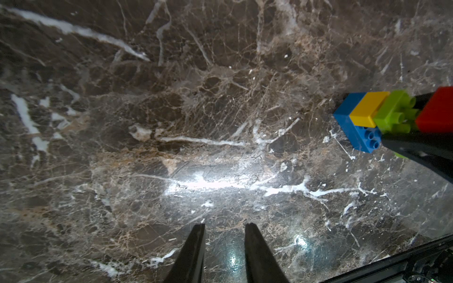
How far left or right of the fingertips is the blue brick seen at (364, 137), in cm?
15.8 to the right
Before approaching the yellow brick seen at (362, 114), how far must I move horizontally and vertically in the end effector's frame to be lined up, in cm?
13.8 to the right, 3.9 up
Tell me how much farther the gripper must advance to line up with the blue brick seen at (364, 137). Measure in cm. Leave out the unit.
9.9
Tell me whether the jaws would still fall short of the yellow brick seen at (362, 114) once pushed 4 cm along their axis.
Yes.
